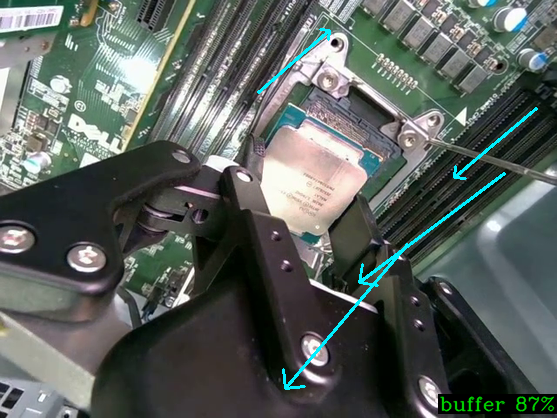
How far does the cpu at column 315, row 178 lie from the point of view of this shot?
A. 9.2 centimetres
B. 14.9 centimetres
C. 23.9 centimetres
B. 14.9 centimetres
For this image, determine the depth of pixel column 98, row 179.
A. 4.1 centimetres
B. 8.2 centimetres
B. 8.2 centimetres
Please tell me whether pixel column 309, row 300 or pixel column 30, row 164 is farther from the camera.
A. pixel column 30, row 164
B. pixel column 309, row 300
A. pixel column 30, row 164
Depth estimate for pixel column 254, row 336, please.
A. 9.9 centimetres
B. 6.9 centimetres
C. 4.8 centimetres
B. 6.9 centimetres
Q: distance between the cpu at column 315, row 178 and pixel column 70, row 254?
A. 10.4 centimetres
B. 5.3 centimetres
A. 10.4 centimetres
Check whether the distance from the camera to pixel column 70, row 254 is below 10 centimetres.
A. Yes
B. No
A. Yes
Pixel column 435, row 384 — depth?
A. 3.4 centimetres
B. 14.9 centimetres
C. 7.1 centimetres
C. 7.1 centimetres
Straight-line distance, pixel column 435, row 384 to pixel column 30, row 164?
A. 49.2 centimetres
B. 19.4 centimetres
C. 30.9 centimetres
B. 19.4 centimetres
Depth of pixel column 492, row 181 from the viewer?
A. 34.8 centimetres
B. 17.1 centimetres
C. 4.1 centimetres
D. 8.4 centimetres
B. 17.1 centimetres
